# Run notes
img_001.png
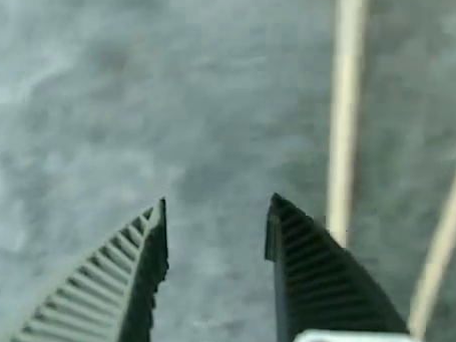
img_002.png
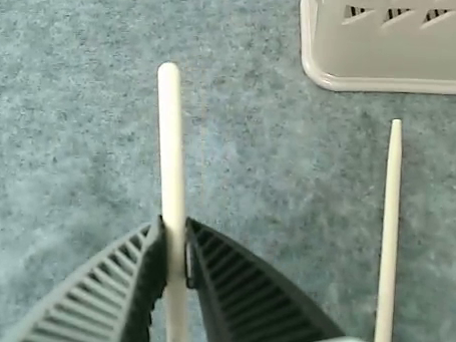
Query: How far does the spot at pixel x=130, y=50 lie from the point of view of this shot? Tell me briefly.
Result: 23.9 cm.
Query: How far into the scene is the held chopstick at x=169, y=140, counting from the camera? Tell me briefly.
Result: About 12.4 cm.
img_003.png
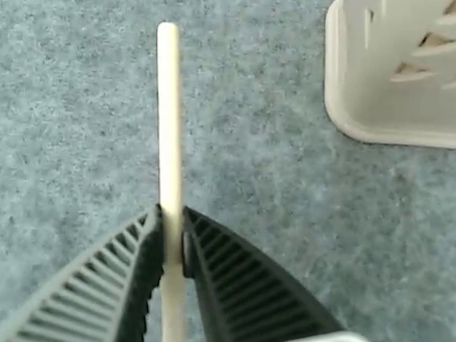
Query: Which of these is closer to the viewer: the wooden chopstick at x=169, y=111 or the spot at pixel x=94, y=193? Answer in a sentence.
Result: It's the wooden chopstick at x=169, y=111.
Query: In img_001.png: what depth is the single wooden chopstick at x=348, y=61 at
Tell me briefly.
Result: Close to 14.9 cm.
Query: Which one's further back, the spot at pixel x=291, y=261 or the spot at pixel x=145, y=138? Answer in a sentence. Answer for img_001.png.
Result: The more distant is the spot at pixel x=145, y=138.
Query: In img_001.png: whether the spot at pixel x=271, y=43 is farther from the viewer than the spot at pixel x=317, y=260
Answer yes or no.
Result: yes
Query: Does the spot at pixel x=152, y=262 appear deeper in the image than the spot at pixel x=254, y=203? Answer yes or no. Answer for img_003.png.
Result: no
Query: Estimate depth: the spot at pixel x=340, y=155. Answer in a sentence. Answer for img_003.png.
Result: The depth is 18.2 cm.
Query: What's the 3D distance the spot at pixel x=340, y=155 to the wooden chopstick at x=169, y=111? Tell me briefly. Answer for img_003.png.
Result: approx 8.7 cm
